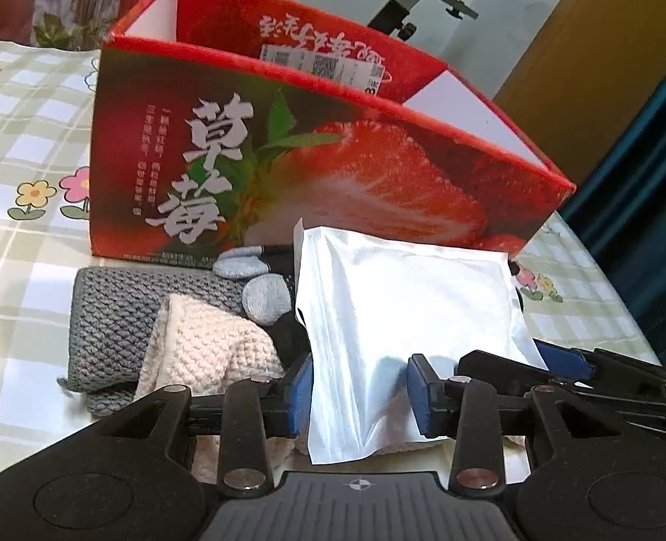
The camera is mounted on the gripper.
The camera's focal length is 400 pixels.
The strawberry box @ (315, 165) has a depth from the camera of 19.2 cm.
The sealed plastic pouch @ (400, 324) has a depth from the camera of 17.7 cm.
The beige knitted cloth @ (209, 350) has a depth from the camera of 13.5 cm.
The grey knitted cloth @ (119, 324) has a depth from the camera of 14.2 cm.
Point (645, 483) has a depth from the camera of 4.5 cm.
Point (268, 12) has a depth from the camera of 30.8 cm.
